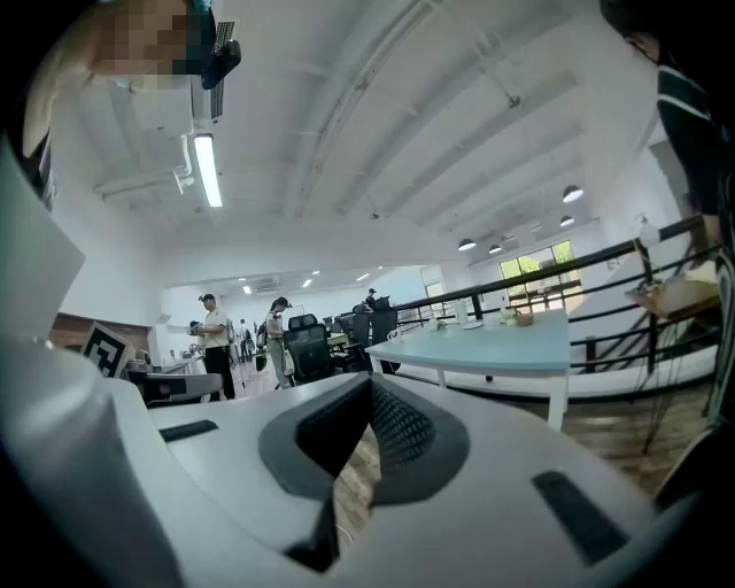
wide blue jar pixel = Not in view.
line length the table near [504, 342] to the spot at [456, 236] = 667 centimetres.
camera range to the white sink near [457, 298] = Not in the image.
